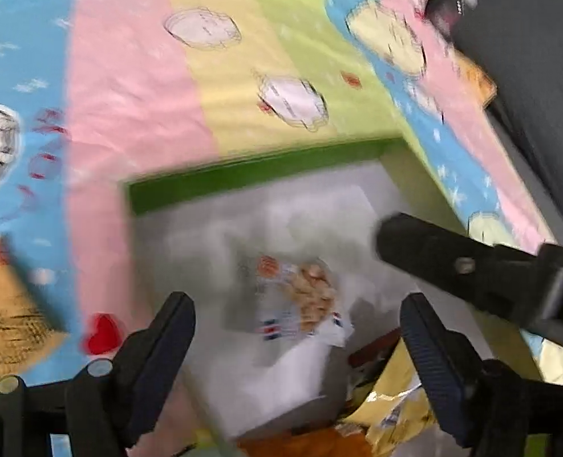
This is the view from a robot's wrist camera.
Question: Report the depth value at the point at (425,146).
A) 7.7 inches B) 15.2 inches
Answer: B

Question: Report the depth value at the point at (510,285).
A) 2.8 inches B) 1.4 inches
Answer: A

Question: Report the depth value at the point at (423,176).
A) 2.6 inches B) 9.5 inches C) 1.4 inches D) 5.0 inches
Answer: B

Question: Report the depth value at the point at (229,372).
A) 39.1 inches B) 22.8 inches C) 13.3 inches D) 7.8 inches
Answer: D

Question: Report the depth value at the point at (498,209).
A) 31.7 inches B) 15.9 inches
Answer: B

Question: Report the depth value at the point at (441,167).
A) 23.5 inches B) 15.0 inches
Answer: B

